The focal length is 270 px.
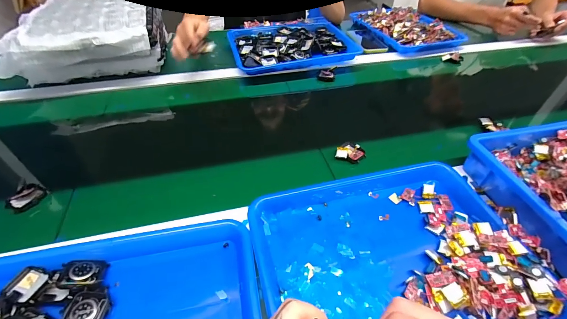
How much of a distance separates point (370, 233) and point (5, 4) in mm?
2173

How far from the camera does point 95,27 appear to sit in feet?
1.926

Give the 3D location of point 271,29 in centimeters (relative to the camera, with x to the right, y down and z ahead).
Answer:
(-3.6, -38.0, 80.1)

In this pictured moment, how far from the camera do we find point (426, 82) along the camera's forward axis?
1.318 metres

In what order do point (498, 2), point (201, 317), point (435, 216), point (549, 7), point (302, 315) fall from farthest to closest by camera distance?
point (498, 2), point (549, 7), point (435, 216), point (201, 317), point (302, 315)

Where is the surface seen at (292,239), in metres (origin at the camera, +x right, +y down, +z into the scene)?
(0.013, 0.107, 0.367)

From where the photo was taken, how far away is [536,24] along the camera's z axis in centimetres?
79.8

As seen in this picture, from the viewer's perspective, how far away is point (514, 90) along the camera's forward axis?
3.891 ft

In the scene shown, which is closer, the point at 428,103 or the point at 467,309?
the point at 467,309

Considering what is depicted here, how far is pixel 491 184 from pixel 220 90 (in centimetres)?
62.3

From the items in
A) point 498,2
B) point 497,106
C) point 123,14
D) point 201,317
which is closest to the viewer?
point 201,317

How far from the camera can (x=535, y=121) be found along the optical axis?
1.174 m

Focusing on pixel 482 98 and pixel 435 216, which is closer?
pixel 435 216

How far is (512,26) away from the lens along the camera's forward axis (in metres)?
0.808

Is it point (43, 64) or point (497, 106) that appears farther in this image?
point (497, 106)

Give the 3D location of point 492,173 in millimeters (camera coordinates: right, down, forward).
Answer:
(312, 22, 407)

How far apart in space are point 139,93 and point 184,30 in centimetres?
21.2

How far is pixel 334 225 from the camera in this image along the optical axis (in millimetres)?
382

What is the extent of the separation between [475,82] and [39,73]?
1.585m

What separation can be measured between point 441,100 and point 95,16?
1.363m

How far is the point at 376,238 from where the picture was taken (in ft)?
1.222

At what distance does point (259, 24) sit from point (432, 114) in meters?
0.952

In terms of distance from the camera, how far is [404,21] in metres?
0.848
